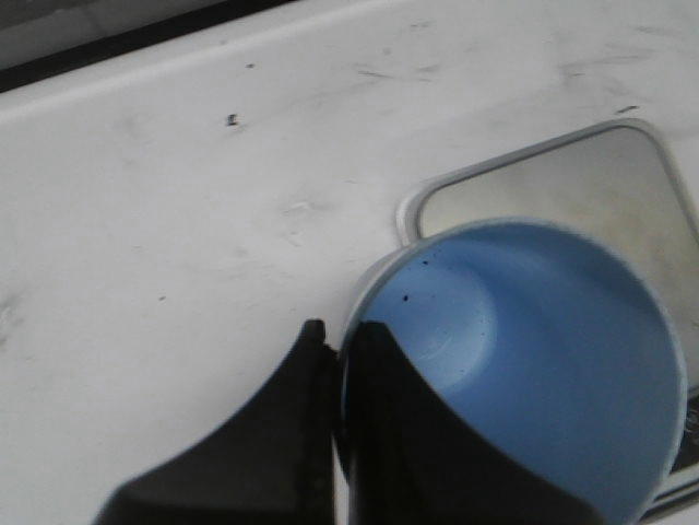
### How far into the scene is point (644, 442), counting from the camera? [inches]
4.9 inches

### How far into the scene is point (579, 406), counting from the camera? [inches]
5.6 inches

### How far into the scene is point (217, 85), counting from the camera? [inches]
12.6 inches

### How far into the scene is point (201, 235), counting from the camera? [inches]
12.0 inches

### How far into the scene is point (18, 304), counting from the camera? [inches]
11.6 inches

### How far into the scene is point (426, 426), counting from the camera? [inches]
2.9 inches

